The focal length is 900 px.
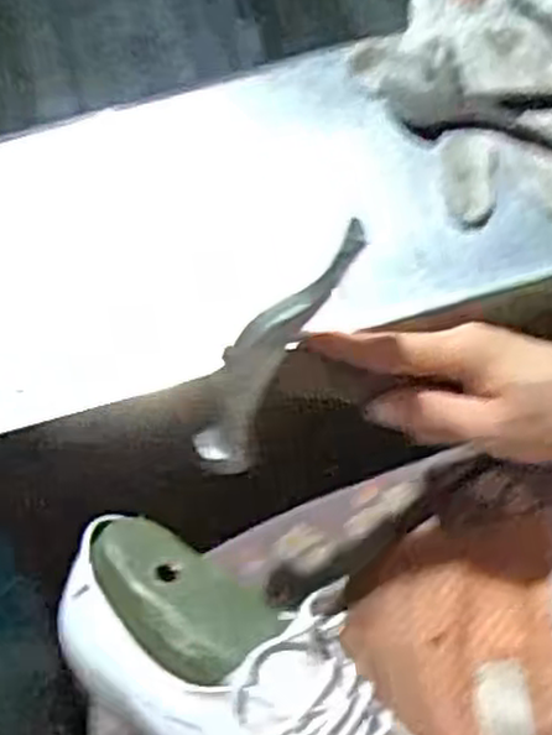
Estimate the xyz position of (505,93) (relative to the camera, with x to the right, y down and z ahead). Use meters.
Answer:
(0.143, -0.170, 0.568)

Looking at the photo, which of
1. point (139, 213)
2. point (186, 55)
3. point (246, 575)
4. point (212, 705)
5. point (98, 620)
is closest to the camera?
point (212, 705)

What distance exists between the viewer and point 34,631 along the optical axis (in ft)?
1.775

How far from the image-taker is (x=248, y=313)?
1.771ft

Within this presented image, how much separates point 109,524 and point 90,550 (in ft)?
0.050

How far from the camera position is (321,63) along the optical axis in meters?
0.601

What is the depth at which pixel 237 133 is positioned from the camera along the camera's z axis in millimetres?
593

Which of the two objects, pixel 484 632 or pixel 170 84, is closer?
pixel 484 632

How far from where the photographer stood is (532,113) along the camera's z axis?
1.844ft

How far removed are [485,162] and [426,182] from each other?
0.038 m

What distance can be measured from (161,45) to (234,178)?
0.168 meters

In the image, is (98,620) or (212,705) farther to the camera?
(98,620)

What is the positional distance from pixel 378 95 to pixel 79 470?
11.76 inches

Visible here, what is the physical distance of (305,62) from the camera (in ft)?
1.982

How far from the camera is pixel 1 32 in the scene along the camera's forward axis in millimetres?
645

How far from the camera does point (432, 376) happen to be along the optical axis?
44.0cm

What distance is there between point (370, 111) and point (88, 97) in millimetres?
231

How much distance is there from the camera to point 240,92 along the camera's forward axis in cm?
60.2

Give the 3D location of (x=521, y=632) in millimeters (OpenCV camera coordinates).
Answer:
(132, 143, 472)

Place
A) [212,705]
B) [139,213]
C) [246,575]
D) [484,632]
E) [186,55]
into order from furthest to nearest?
1. [186,55]
2. [139,213]
3. [246,575]
4. [484,632]
5. [212,705]

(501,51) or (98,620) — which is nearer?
(98,620)

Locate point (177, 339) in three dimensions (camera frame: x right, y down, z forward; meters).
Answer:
(-0.058, -0.016, 0.537)

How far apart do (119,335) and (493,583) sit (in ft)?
0.846
